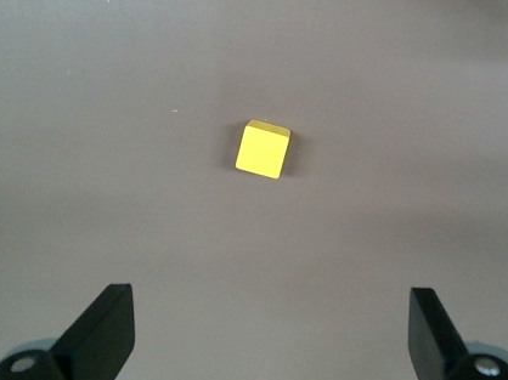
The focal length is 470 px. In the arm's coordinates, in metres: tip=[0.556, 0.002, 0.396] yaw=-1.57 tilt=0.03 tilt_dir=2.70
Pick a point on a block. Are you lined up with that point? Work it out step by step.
Block: pixel (263, 149)
Going straight down, the gripper lands at: (298, 130)
Gap right in the image ≈ -0.038 m
Gap up in the image ≈ -0.014 m
Image right, in the arm's axes = (cos(yaw), sin(yaw)) = (cos(-1.57), sin(-1.57)) = (0.001, -1.000)
Image up, in the arm's axes = (-sin(yaw), cos(yaw)) = (1.000, 0.001)
Move = gap right × image right + gap up × image up = -0.038 × (0.001, -1.000) + (-0.014) × (1.000, 0.001) = (-0.014, 0.038) m
Goal = tip + move = (0.556, 0.002) + (-0.014, 0.038) = (0.542, 0.040) m
Distance to move = √((-0.014)² + 0.038²) = 0.040 m
Lined up (within 0.02 m)? 0.040 ≥ 0.02, so no
